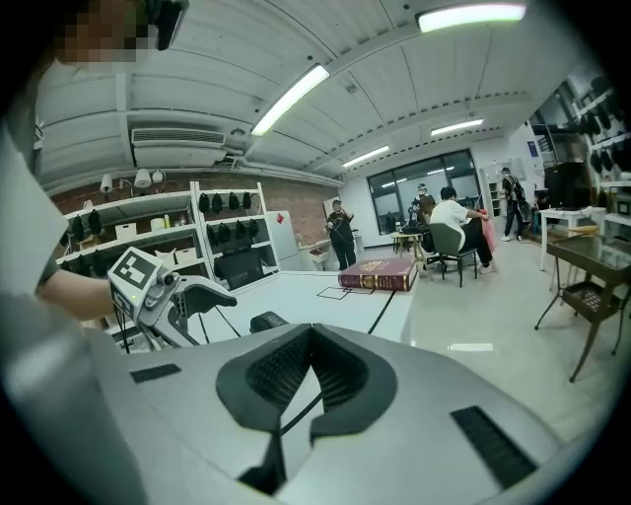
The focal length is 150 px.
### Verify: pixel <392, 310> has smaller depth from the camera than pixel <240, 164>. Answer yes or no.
yes

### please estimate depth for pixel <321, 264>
As far as I can tell, pixel <321, 264> is 10.8 ft from the camera.

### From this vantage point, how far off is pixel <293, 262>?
The distance between the lens and pixel <293, 262> is 8.8 ft.

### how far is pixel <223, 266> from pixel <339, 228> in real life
Going straight from pixel <339, 228> to pixel <223, 266> covers 7.2 ft.

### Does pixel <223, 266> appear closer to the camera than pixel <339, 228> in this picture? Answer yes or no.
yes

